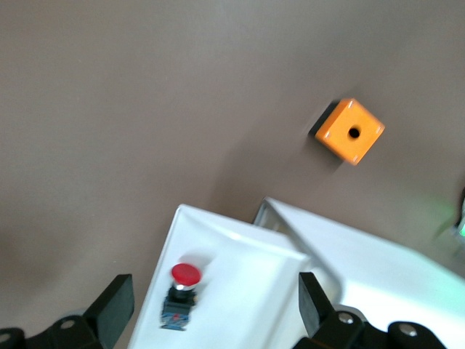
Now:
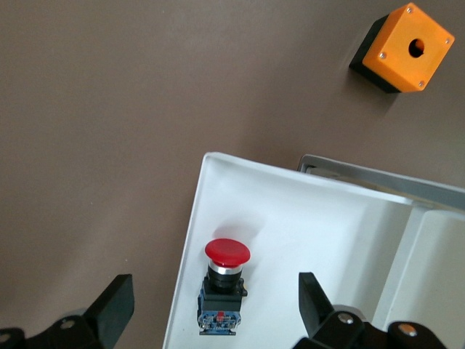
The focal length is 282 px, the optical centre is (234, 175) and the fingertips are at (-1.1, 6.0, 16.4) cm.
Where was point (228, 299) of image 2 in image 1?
[183, 306]
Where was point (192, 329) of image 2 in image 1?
[156, 323]
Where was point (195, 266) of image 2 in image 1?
[163, 280]
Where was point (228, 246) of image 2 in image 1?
[187, 270]
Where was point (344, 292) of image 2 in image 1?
[266, 312]
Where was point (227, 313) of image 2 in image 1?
[181, 315]
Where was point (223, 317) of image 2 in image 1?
[177, 318]
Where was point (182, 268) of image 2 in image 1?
[154, 280]
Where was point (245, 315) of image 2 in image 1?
[193, 317]
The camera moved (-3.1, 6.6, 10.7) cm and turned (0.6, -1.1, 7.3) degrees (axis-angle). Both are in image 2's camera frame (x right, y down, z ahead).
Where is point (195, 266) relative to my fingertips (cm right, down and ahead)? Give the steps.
Same point in image 1: (163, 280)
Lens distortion: small
Without the rotation = (163, 280) rotated by (-0.6, 1.1, -7.3) degrees = (183, 291)
Parallax in y = 291 - 266 = 25 px
Pixels from centre = 291 - 175 = 116 px
Depth = (focal length × move down - pixels from centre × move ahead) / parallax = (282 × 6.6 - 116 × 10.7) / 25 = (1861.2 - 1241.2) / 25 = 620 / 25 = 24.8 cm
Right of the camera = (x - centre x) × depth / focal length = (195 - 234) × 24.8 / 282 = -3.4 cm
Down from the camera = (y - centre y) × depth / focal length = (266 - 175) × 24.8 / 282 = 8.0 cm
From the fingertips = (right, down, depth) - fingertips = (-3.4, 8.0, 24.8) - (-1.1, 6.0, 16.4) = (-2.3, 2.0, 8.4) cm
Is that point where the fingertips would close? no
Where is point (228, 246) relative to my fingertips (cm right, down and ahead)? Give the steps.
Same point in image 1: (187, 270)
Lens distortion: small
Without the rotation = (187, 270) rotated by (-0.6, 1.1, -7.3) degrees = (205, 278)
Parallax in y = 278 - 246 = 32 px
Pixels from centre = 278 - 175 = 103 px
Depth = (focal length × move down - pixels from centre × move ahead) / parallax = (282 × 6.6 - 103 × 10.7) / 32 = (1861.2 - 1102.1) / 32 = 759.1 / 32 = 23.7 cm
Right of the camera = (x - centre x) × depth / focal length = (228 - 234) × 23.7 / 282 = -0.5 cm
Down from the camera = (y - centre y) × depth / focal length = (246 - 175) × 23.7 / 282 = 6.0 cm
From the fingertips = (right, down, depth) - fingertips = (-0.5, 6.0, 23.7) - (-1.1, 6.0, 16.4) = (0.6, 0.0, 7.3) cm
Is that point where the fingertips would close? no
